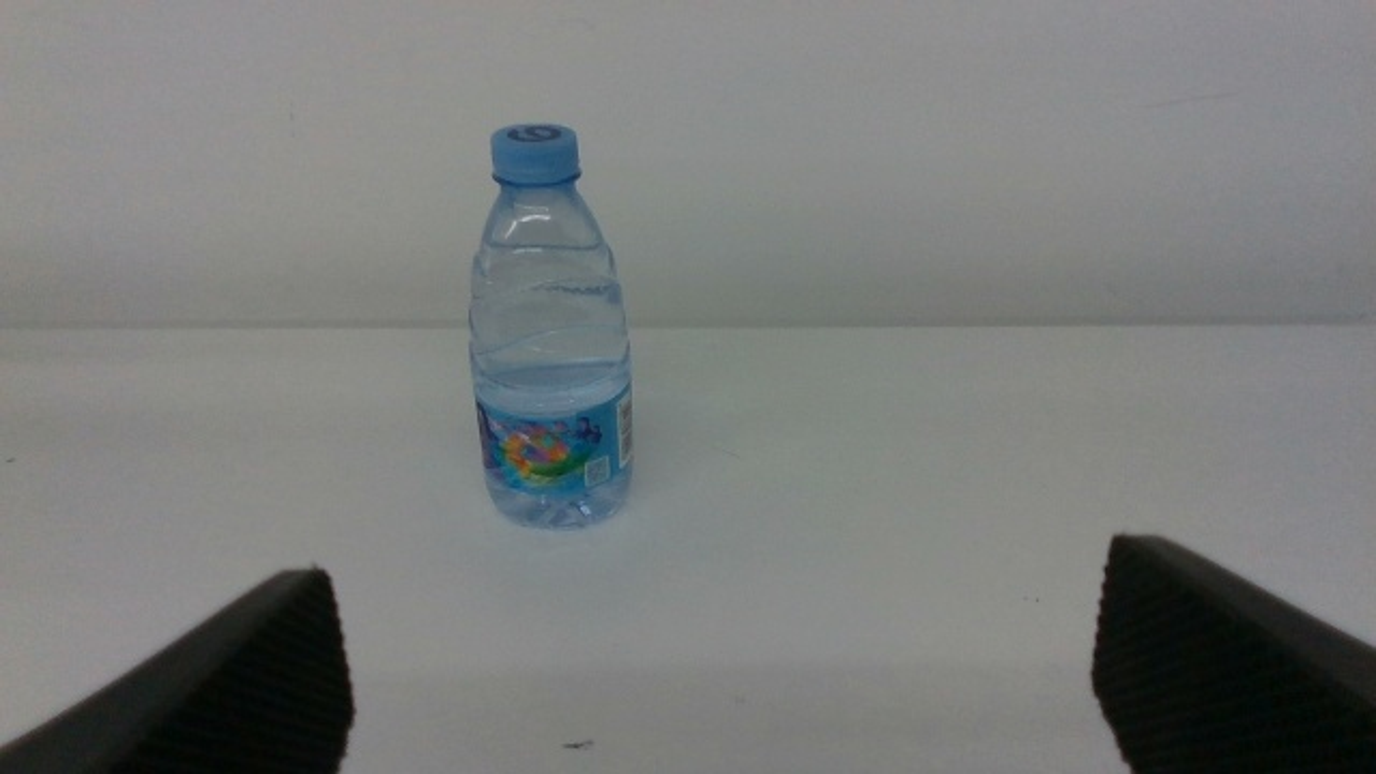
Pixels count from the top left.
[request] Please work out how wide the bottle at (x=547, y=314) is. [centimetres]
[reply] 6 cm
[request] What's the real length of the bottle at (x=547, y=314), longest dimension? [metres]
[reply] 0.16 m
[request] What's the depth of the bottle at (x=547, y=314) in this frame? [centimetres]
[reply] 36 cm
